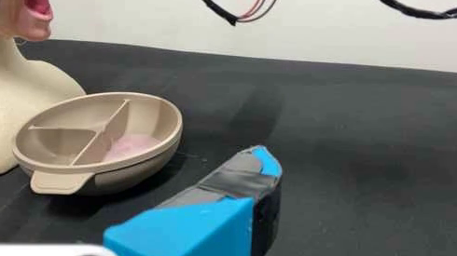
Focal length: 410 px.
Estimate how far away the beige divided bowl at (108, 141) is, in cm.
38.2
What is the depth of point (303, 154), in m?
0.430
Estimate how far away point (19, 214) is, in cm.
37.3
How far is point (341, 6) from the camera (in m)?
0.642
